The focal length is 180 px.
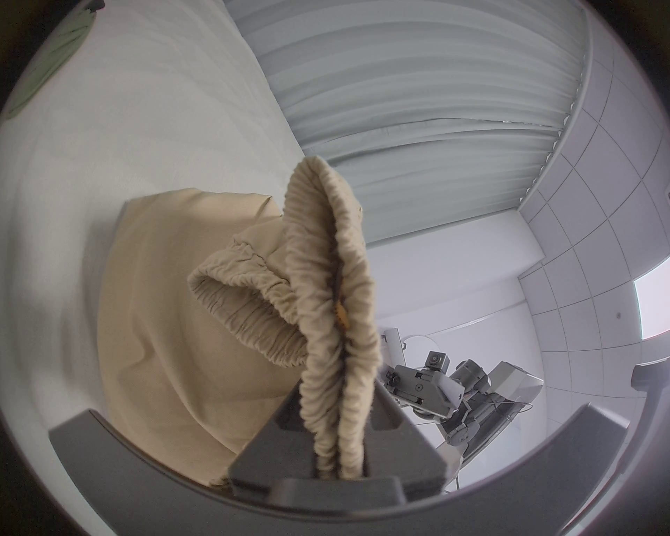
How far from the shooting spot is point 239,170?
1.042 ft

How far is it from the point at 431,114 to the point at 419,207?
923 millimetres

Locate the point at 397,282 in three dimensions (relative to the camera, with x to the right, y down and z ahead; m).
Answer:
(0.742, 0.162, 2.071)

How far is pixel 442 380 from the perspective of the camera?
5.86 inches

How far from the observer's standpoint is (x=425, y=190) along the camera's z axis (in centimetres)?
146.7

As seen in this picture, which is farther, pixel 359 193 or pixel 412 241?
pixel 412 241

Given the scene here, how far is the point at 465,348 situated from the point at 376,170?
8.536ft

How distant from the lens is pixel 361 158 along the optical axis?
115.6 cm

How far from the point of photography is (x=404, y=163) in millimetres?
1207

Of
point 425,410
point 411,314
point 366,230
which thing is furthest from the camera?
point 411,314

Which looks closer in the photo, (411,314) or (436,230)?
(436,230)

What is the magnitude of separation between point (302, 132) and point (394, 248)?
1602 mm

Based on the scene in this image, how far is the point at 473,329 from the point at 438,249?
136.7 centimetres

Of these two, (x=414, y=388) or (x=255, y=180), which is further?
(x=255, y=180)

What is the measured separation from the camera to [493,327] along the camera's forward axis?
2.074m

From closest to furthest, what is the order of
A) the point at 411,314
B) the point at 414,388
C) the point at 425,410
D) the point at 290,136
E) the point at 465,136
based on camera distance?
the point at 425,410, the point at 414,388, the point at 290,136, the point at 465,136, the point at 411,314

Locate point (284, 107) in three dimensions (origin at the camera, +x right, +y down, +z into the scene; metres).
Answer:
(-0.278, -0.895, 0.779)

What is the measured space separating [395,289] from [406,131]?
1616mm

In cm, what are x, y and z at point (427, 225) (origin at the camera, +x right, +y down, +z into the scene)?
(108.7, -50.3, 194.3)

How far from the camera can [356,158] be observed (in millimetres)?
1157

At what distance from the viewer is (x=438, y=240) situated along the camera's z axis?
2.010 metres

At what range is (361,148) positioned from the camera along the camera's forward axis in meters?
1.060

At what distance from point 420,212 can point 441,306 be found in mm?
1438
